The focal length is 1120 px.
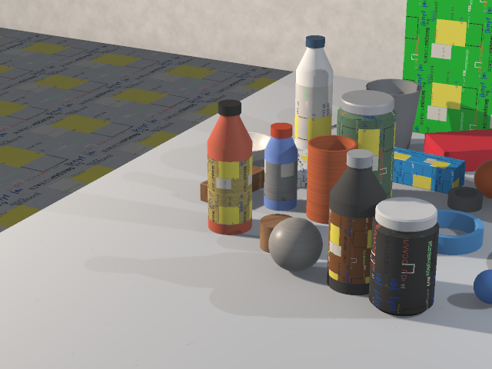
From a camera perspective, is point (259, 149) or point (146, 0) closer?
point (259, 149)

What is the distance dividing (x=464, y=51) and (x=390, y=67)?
96.43 inches

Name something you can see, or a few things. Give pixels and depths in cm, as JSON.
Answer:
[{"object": "jar", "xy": [403, 256], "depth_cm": 124.7}, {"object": "ball", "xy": [295, 244], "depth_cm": 134.8}]

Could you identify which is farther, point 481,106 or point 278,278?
point 481,106

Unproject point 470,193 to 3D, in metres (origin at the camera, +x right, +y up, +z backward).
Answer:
(0.317, -0.013, -1.587)

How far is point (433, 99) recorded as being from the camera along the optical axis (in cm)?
183.2

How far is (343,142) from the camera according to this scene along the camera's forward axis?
153.6cm

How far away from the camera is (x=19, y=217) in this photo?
3087mm

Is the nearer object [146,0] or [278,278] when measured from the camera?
[278,278]

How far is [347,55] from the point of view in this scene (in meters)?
4.282

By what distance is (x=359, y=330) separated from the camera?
1.252 metres

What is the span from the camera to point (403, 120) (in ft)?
5.760

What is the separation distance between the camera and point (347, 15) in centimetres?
422.7

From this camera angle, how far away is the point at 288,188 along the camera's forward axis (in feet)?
5.088

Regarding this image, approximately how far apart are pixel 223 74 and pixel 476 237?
3002 millimetres

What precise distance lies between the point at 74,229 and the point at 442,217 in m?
0.492

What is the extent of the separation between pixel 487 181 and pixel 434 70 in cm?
30.3

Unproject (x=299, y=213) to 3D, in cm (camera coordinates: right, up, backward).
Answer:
(7.4, -4.0, -155.4)
